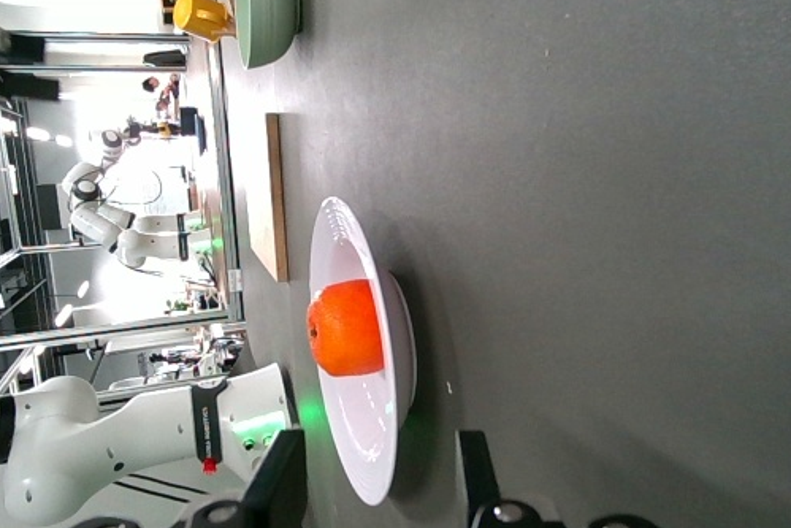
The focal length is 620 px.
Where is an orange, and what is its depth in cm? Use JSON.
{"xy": [343, 324], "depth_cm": 40.1}
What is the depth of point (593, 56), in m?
0.213
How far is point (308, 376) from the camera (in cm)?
80.8
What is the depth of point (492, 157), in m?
0.287
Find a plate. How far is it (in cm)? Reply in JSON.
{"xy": [366, 405], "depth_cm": 47.9}
